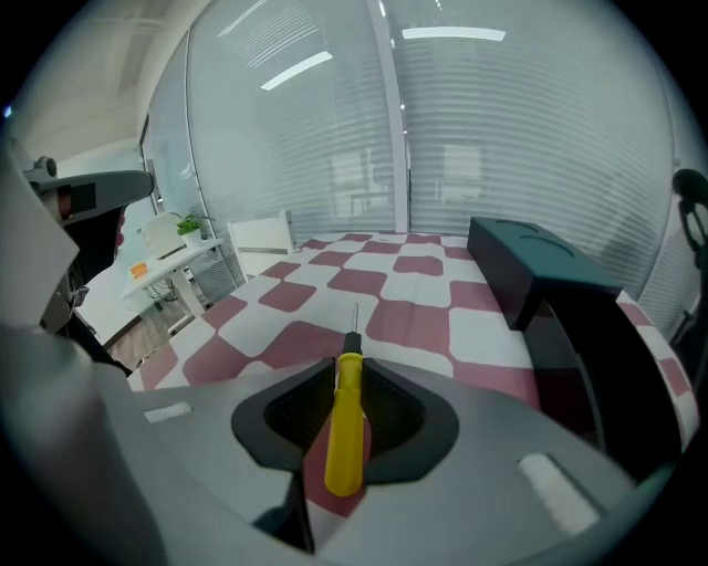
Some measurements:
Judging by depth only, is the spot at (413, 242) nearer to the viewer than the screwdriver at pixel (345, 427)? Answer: No
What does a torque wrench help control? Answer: How tightly a bolt is fastened
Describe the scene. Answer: A gripper holds a yellow-handled screwdriver over a table with a checked pink and white cloth. A dark box-like object with an open lower part sits on the right of the table. Behind are glass partitions with blinds, and a white desk with a potted plant stands to the left.
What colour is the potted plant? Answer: Green, in a white pot
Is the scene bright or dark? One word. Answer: Bright
